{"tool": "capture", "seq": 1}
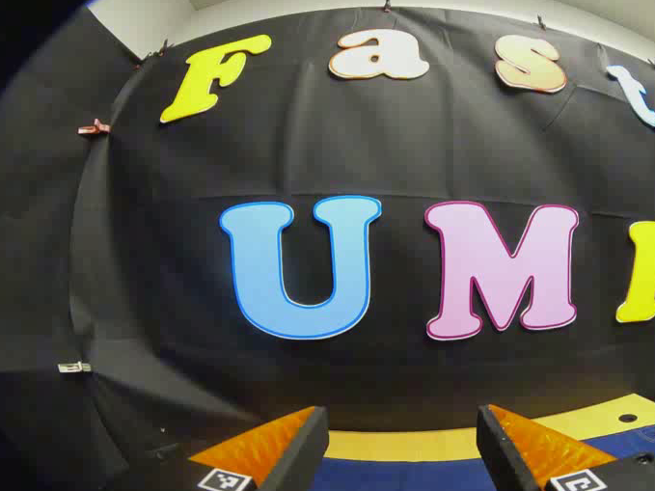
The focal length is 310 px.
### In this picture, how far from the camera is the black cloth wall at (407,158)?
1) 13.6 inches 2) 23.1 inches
2) 23.1 inches

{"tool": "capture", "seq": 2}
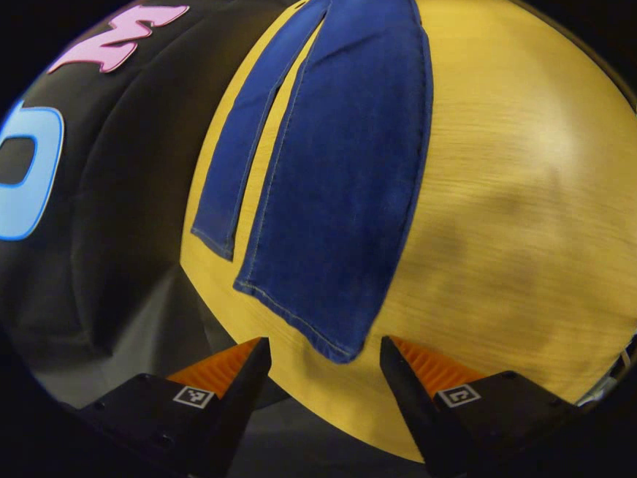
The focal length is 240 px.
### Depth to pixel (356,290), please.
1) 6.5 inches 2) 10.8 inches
1) 6.5 inches

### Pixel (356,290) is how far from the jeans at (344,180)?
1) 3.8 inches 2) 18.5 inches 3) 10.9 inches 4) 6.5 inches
1) 3.8 inches

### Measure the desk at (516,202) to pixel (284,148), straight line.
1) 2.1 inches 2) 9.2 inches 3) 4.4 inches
2) 9.2 inches

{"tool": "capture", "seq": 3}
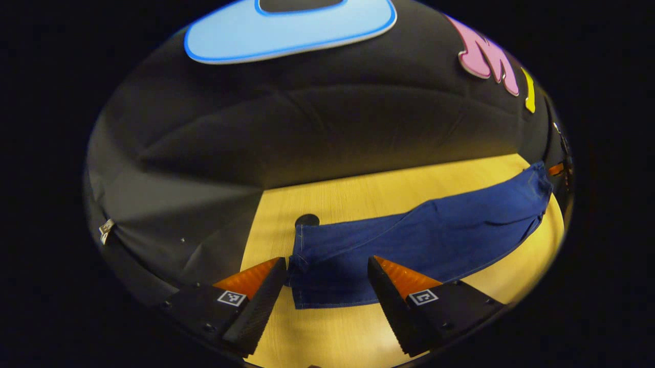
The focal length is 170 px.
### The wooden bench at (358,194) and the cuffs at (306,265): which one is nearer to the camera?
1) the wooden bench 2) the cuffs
2) the cuffs

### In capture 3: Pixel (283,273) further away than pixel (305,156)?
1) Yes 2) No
2) No

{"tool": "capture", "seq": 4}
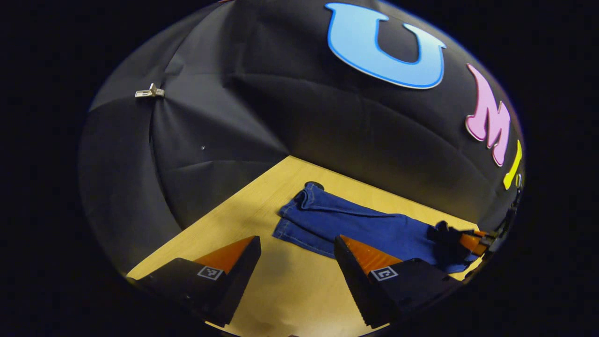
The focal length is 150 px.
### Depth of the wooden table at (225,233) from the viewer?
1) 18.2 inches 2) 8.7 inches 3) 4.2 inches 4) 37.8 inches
2) 8.7 inches

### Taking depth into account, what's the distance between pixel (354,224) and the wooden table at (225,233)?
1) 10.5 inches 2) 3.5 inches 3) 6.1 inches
1) 10.5 inches

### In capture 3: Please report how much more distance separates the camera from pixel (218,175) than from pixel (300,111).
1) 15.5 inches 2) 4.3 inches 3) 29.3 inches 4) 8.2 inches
2) 4.3 inches

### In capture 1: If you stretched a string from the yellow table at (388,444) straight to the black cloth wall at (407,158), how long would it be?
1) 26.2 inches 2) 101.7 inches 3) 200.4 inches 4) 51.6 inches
1) 26.2 inches

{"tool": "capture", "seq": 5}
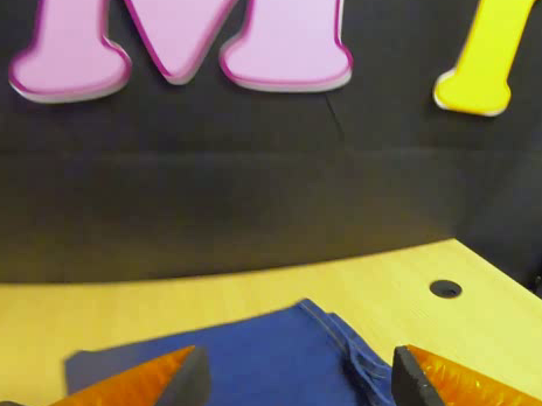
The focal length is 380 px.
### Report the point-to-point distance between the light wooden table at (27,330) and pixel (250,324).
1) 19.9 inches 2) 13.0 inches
2) 13.0 inches

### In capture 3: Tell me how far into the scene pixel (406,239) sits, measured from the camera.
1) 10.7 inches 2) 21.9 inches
1) 10.7 inches

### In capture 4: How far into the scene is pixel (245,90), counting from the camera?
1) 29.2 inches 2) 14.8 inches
2) 14.8 inches

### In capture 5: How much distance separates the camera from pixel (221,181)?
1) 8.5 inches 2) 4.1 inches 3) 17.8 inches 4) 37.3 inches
3) 17.8 inches

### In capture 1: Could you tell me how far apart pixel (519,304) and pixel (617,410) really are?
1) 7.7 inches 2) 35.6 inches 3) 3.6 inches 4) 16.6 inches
4) 16.6 inches

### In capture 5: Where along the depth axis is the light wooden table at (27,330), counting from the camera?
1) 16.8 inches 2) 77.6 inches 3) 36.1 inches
1) 16.8 inches

